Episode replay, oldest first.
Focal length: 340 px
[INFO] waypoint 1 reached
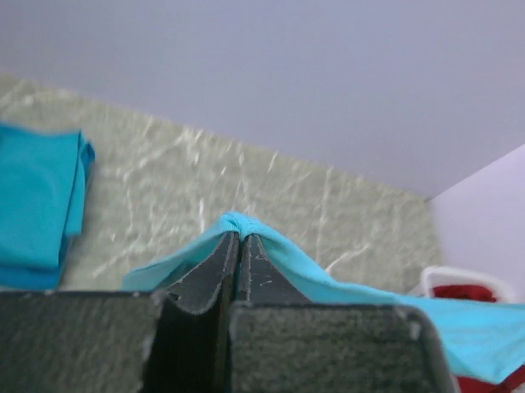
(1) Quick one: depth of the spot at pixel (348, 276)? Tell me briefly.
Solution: Around 69.3cm.
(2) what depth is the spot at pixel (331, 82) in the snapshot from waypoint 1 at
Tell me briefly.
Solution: Maybe 61.8cm.
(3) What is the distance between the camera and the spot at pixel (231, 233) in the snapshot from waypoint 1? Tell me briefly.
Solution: Looks like 13.6cm.
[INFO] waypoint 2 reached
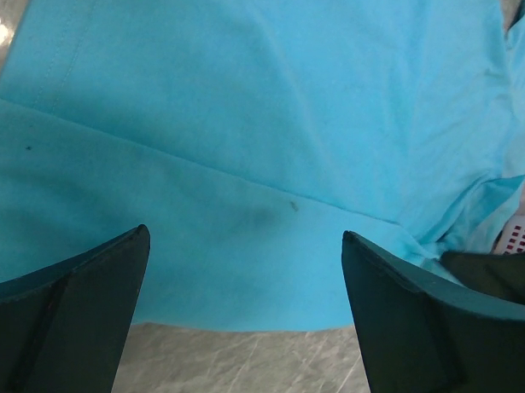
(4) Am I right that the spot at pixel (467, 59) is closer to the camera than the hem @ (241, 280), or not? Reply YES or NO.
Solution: NO
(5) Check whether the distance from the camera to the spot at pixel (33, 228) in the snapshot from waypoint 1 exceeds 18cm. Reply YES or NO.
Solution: YES
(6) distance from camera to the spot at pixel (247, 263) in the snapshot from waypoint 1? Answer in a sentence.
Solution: I'd say 10.2cm.
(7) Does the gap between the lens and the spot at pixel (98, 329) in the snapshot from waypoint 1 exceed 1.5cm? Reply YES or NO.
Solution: YES
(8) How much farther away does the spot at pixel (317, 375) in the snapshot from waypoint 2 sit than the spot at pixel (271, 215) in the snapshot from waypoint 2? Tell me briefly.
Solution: Something like 8.8cm.
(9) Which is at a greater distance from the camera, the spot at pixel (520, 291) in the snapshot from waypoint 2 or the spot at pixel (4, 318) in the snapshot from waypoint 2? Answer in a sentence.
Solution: That's the spot at pixel (520, 291) in the snapshot from waypoint 2.
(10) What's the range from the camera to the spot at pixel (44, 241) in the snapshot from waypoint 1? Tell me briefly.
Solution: Close to 40.9cm.
